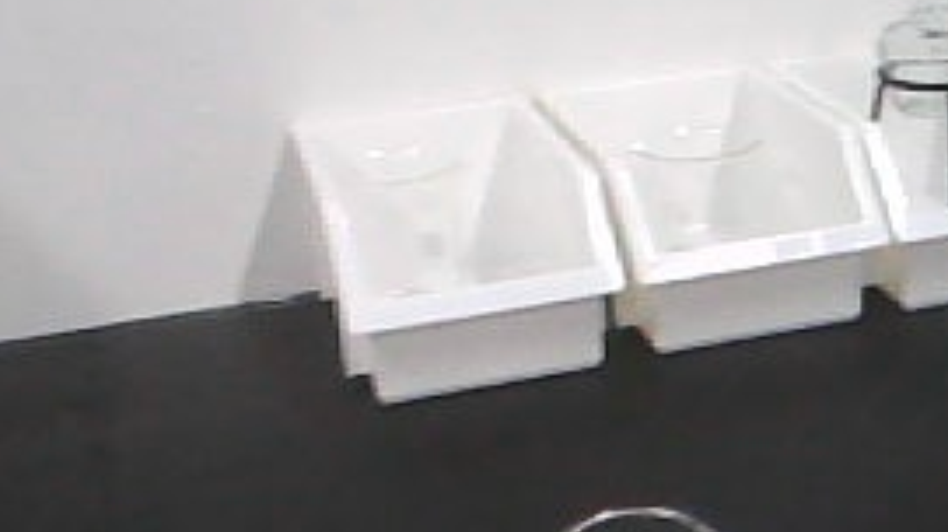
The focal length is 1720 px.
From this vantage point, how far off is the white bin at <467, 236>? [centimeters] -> 110.7 centimeters
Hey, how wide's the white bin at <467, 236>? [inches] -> 5.9 inches
